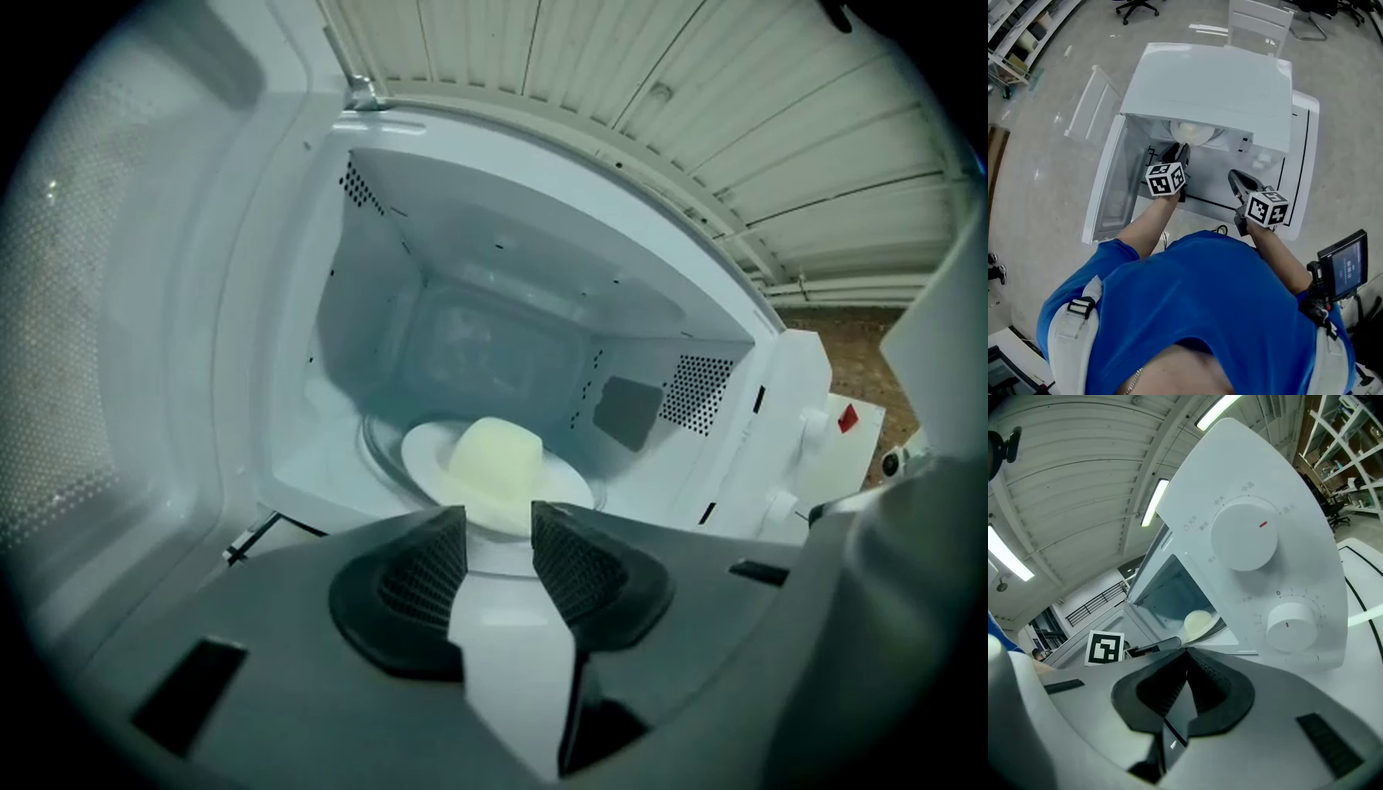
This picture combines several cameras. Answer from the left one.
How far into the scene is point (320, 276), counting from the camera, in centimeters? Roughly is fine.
10 centimeters
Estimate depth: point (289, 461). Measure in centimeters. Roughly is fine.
11 centimeters
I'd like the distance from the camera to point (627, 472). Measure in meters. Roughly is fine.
0.22 meters
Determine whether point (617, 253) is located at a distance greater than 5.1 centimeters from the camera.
Yes
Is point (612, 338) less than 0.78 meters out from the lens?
Yes
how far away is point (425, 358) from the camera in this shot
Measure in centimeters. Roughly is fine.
34 centimeters
